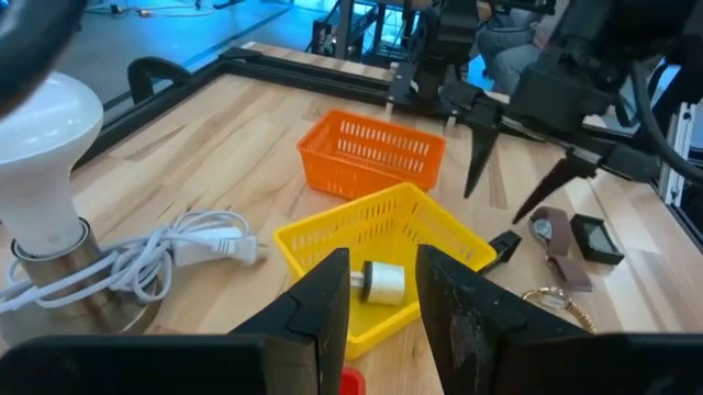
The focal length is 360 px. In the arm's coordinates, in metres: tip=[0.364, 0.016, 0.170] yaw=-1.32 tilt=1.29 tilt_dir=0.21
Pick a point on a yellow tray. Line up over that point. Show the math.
Yellow tray: at (393, 219)
Spot straight below the gripper: below the picture
Error right in the picture ≈ 0.048 m
Error up in the picture ≈ 0.209 m
Picture right, in the arm's axes = (cos(yaw), sin(yaw)) = (cos(-1.32), sin(-1.32)) = (0.248, -0.969)
Picture up, in the arm's axes = (-sin(yaw), cos(yaw)) = (0.969, 0.248)
Move = error right * picture right + error up * picture up = 0.048 * (0.248, -0.969) + 0.209 * (0.969, 0.248) = (0.214, 0.005) m
New position = tip + move = (0.364, 0.016) + (0.214, 0.005) = (0.578, 0.021) m
Length of the move = sqrt(0.214^2 + 0.005^2) = 0.214 m
Lined up already (within 0.02 m)? 0.214 >= 0.02, so no
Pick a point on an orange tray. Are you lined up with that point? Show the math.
Orange tray: at (365, 154)
Spot straight below the gripper: below the picture
Error right in the picture ≈ 0.022 m
Error up in the picture ≈ 0.343 m
Picture right, in the arm's axes = (cos(yaw), sin(yaw)) = (cos(-1.32), sin(-1.32)) = (0.248, -0.969)
Picture up, in the arm's axes = (-sin(yaw), cos(yaw)) = (0.969, 0.248)
Move = error right * picture right + error up * picture up = 0.022 * (0.248, -0.969) + 0.343 * (0.969, 0.248) = (0.338, 0.064) m
New position = tip + move = (0.364, 0.016) + (0.338, 0.064) = (0.702, 0.080) m
Length of the move = sqrt(0.338^2 + 0.064^2) = 0.344 m
Lined up (within 0.02 m)? 0.344 >= 0.02, so no
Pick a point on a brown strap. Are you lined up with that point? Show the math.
Brown strap: at (572, 275)
Spot straight below the gripper: below the picture
Error right in the picture ≈ 0.221 m
Error up in the picture ≈ 0.156 m
Picture right, in the arm's axes = (cos(yaw), sin(yaw)) = (cos(-1.32), sin(-1.32)) = (0.248, -0.969)
Picture up, in the arm's axes = (-sin(yaw), cos(yaw)) = (0.969, 0.248)
Move = error right * picture right + error up * picture up = 0.221 * (0.248, -0.969) + 0.156 * (0.969, 0.248) = (0.206, -0.175) m
New position = tip + move = (0.364, 0.016) + (0.206, -0.175) = (0.570, -0.159) m
Length of the move = sqrt(0.206^2 + (-0.175)^2) = 0.270 m
Lined up (within 0.02 m)? 0.270 >= 0.02, so no
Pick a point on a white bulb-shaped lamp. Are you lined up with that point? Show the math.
White bulb-shaped lamp: at (49, 130)
Spot straight below the gripper: below the picture
Error right in the picture ≈ -0.156 m
Error up in the picture ≈ 0.079 m
Picture right, in the arm's axes = (cos(yaw), sin(yaw)) = (cos(-1.32), sin(-1.32)) = (0.248, -0.969)
Picture up, in the arm's axes = (-sin(yaw), cos(yaw)) = (0.969, 0.248)
Move = error right * picture right + error up * picture up = -0.156 * (0.248, -0.969) + 0.079 * (0.969, 0.248) = (0.038, 0.171) m
New position = tip + move = (0.364, 0.016) + (0.038, 0.171) = (0.402, 0.187) m
Length of the move = sqrt(0.038^2 + 0.171^2) = 0.175 m
Lined up (within 0.02 m)? 0.175 >= 0.02, so no
